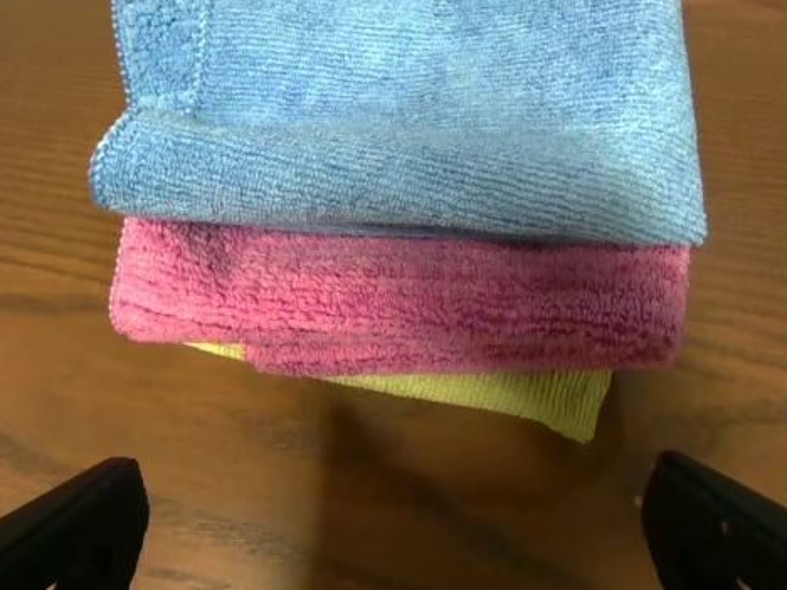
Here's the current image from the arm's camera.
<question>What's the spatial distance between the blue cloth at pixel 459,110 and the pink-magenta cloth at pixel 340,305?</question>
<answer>~0.059 m.</answer>
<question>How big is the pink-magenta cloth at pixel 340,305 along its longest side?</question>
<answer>~0.151 m.</answer>
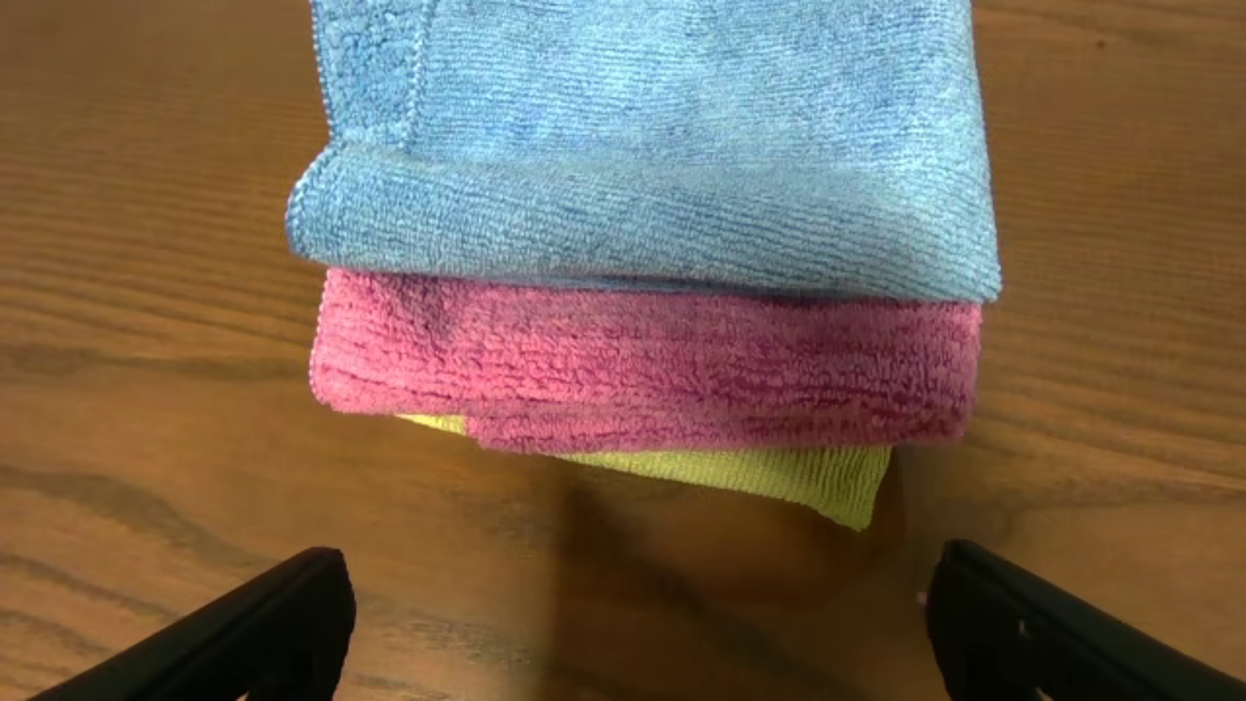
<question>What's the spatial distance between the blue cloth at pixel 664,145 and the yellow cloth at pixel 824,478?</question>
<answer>~0.092 m.</answer>
